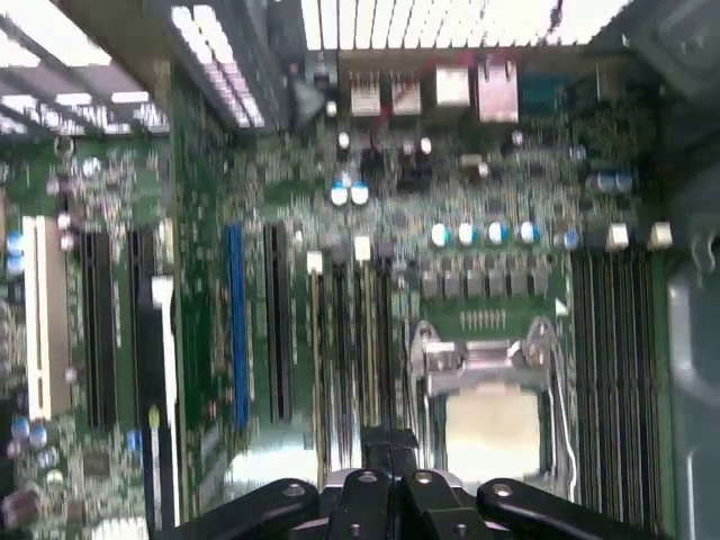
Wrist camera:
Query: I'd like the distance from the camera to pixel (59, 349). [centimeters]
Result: 19.5 cm.
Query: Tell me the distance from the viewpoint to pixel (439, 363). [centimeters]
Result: 20.5 cm.
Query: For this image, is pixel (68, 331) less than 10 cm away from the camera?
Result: No.
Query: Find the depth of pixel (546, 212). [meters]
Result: 0.212 m.
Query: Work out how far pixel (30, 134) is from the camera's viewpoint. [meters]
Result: 0.195 m.
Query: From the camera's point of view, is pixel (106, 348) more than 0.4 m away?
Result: No.
